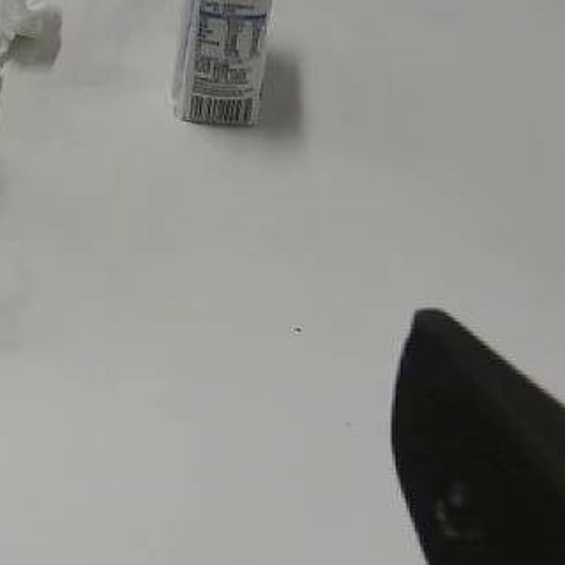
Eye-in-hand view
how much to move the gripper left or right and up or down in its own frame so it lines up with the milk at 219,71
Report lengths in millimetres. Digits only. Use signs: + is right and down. [21, 36]
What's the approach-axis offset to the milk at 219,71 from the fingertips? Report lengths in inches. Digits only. 11.5
